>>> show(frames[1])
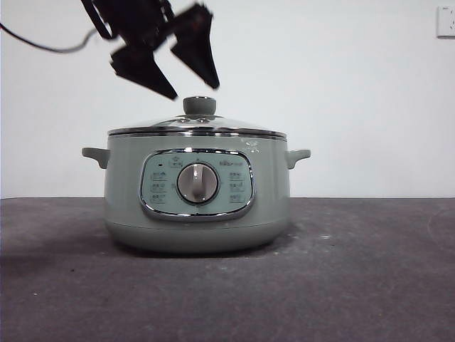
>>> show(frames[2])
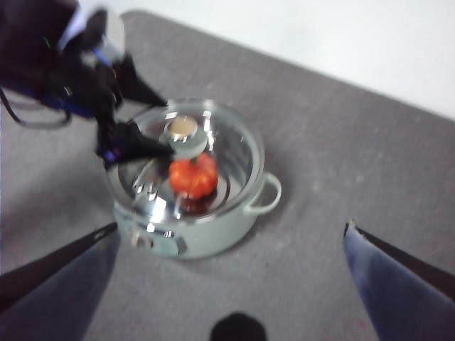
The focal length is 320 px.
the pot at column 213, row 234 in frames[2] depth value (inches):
17.9
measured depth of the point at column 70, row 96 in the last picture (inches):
13.6
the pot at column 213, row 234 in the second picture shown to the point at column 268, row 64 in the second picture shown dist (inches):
21.8
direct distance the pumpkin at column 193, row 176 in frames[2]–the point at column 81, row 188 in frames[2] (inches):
9.8
